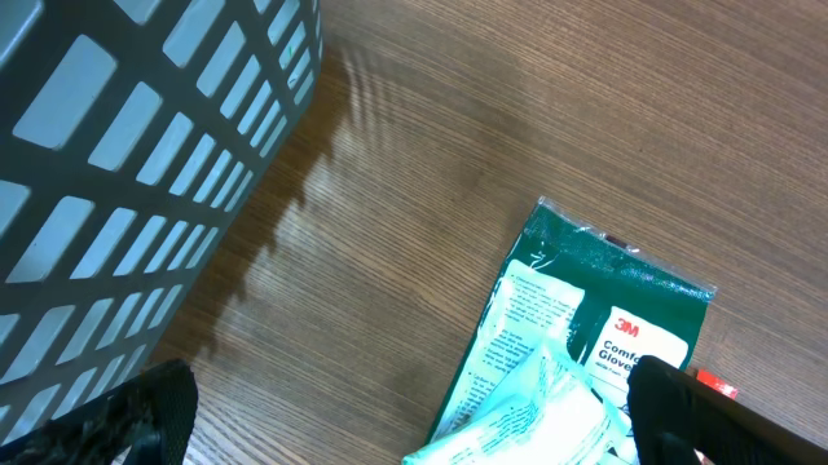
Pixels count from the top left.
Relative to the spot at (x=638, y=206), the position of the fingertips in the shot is lower.
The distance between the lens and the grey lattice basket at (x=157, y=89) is 4.7 inches.
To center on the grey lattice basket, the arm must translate left.
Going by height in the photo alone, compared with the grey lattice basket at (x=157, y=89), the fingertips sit lower.
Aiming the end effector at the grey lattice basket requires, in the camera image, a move up.
